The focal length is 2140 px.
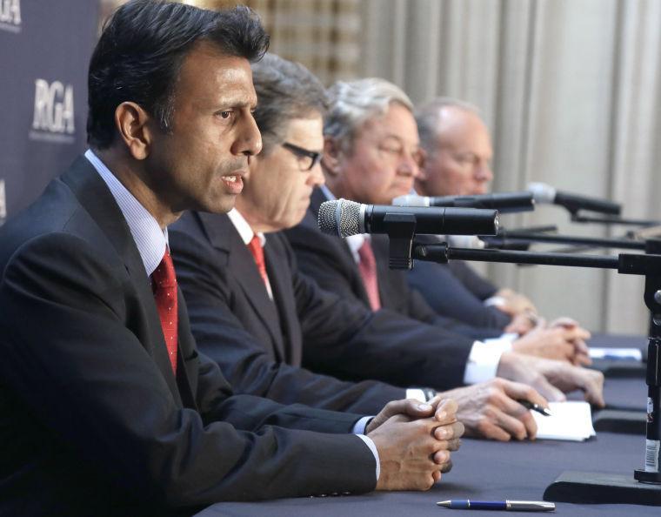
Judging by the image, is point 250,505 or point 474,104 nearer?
point 250,505

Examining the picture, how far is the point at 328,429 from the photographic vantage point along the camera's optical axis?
3916mm

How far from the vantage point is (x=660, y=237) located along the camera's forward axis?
6371mm

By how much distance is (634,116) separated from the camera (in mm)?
11328

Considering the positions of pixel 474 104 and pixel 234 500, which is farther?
pixel 474 104

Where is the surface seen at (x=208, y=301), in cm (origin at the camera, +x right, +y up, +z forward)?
(-28, -10, 487)

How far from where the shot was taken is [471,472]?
3.82m

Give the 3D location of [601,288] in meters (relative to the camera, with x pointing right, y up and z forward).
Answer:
(1.48, -0.16, 11.67)

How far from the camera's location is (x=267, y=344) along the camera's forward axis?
529 cm

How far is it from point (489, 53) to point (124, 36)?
7795 mm

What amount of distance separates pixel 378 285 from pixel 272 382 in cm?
286

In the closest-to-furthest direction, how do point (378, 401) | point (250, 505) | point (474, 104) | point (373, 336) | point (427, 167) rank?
point (250, 505)
point (378, 401)
point (373, 336)
point (427, 167)
point (474, 104)

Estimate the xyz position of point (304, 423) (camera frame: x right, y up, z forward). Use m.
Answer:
(-0.05, -0.31, 3.96)

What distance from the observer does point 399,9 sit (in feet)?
37.3

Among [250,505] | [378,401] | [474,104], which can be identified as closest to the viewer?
[250,505]

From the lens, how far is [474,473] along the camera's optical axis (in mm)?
3801

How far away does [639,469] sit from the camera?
11.2 ft

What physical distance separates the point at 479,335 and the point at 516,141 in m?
3.92

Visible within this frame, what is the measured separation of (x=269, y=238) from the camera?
598 centimetres

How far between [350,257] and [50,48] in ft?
5.45

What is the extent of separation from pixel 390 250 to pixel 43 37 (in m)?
2.59

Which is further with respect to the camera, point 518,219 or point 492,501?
point 518,219

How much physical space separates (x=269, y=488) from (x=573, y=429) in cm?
153
